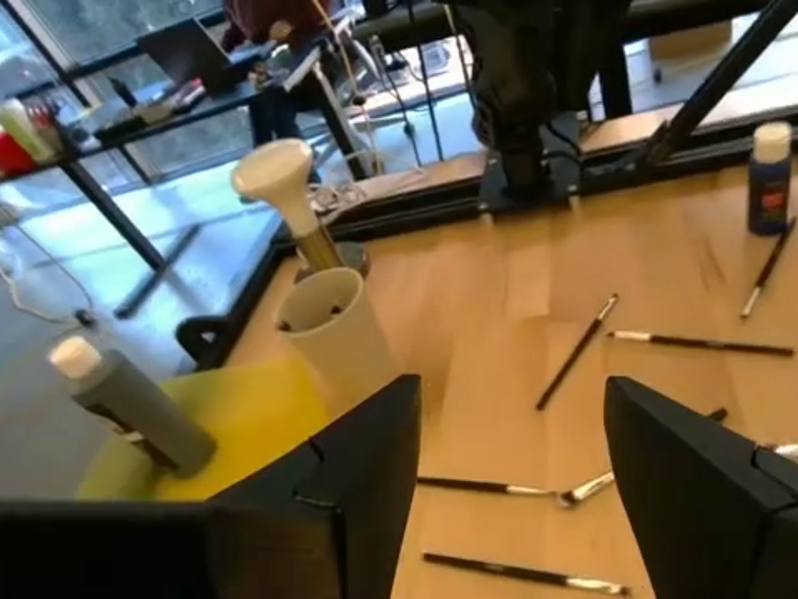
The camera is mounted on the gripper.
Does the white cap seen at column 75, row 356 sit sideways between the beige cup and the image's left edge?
yes
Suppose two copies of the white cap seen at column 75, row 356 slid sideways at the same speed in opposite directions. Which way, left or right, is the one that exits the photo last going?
right
